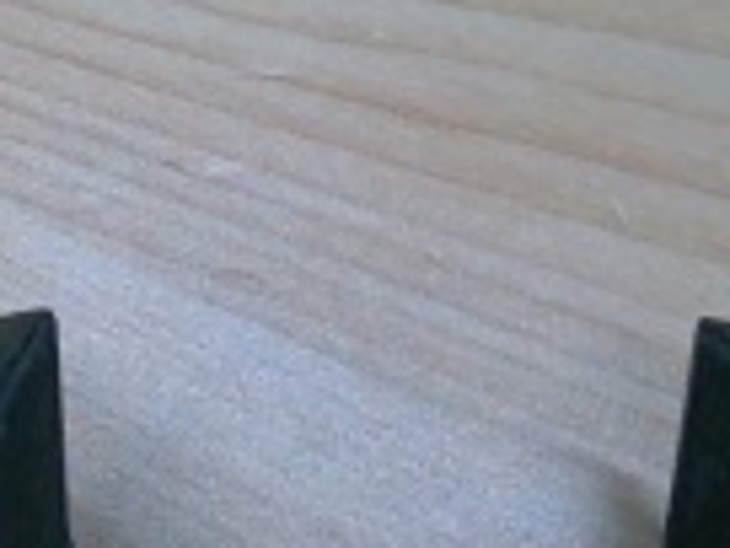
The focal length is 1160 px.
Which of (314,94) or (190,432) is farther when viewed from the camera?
(314,94)

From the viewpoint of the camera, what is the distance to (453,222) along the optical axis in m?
0.126

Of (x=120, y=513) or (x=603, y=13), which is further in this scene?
(x=603, y=13)

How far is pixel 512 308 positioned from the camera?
0.395ft

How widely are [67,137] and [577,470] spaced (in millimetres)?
65

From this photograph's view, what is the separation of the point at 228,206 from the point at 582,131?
1.62 inches

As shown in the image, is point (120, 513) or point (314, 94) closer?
point (120, 513)

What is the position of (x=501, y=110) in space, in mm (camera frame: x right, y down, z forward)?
(15, -18, 135)

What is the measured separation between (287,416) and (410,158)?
35mm

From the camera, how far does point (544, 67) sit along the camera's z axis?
5.49 inches

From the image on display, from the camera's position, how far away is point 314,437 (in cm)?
11.0

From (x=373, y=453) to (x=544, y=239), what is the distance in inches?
1.25

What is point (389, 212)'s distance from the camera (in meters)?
0.126

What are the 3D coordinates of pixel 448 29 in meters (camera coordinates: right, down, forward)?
(0.010, -0.029, 0.142)

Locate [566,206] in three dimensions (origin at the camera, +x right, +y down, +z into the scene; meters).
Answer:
(0.021, -0.007, 0.128)

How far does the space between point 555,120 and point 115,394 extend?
5.9 centimetres

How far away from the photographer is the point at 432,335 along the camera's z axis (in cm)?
11.8

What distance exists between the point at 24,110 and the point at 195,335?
1.41 inches

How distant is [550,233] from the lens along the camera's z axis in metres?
0.126

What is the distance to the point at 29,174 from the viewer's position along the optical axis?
12.5 centimetres

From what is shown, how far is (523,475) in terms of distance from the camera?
0.110 meters
